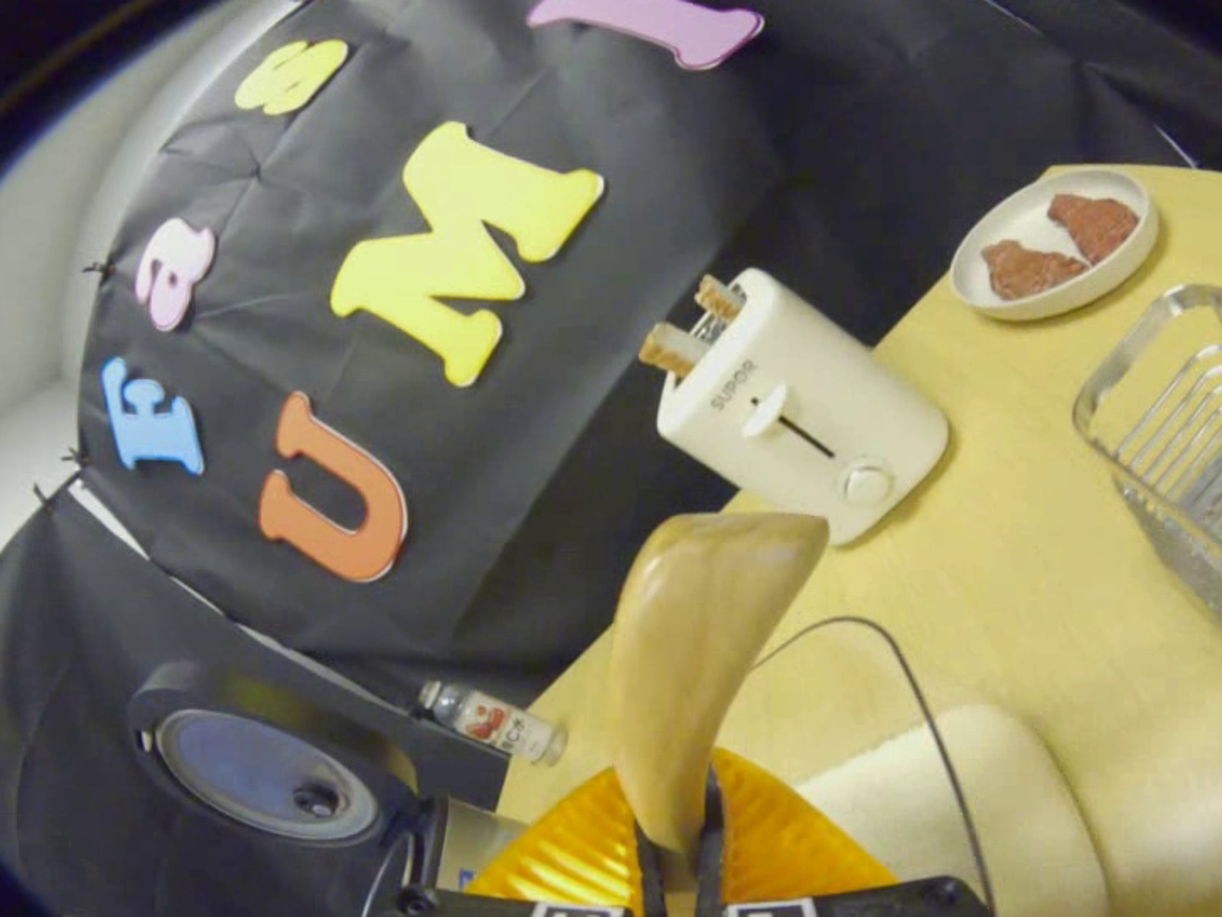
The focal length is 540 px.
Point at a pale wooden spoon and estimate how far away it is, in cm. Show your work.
Position in the image: (691, 648)
Endpoints: (611, 628), (741, 685)
Size in the image = √((741 − 611)² + (685 − 628)²) = 142 px
Real size ≈ 2.4 cm
Distance from the camera = focal length × real size ÷ size in the image = 540 × 2.4 ÷ 142 = 9.1 cm
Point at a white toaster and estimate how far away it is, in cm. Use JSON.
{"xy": [801, 412], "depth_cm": 31.1}
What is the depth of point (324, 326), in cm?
63.5
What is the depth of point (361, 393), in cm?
68.6
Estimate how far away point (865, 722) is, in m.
0.28
